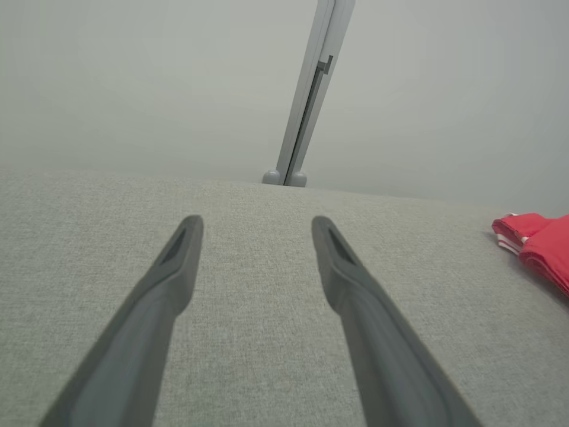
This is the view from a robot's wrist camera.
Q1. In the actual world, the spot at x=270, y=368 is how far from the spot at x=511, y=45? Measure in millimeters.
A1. 806

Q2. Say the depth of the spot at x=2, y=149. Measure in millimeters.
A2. 544

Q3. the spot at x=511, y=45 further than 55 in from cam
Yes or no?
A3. no

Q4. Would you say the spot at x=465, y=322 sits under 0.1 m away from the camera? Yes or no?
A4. no

